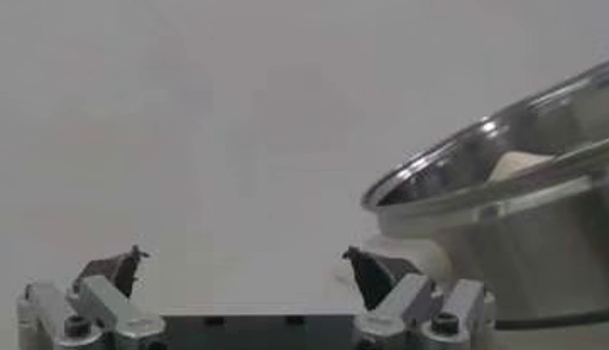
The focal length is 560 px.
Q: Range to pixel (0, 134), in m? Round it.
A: 0.59
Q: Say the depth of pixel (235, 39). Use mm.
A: 653
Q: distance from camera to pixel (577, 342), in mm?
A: 280
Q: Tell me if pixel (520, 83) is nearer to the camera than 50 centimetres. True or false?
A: false
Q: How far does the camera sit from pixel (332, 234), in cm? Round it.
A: 68
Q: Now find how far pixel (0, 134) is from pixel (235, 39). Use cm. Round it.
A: 30
